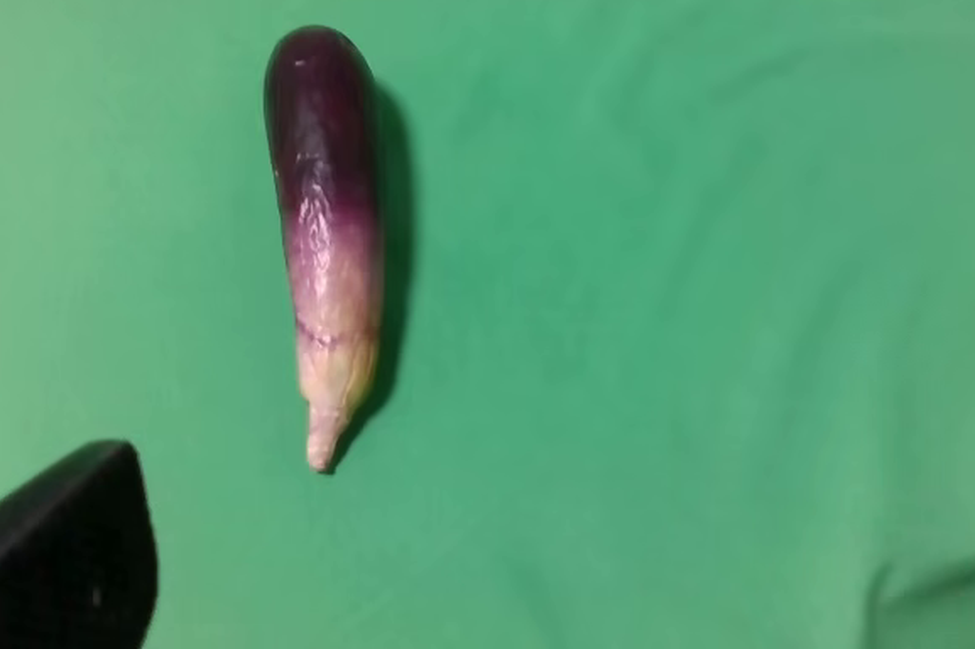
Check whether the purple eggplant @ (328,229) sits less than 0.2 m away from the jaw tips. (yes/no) No.
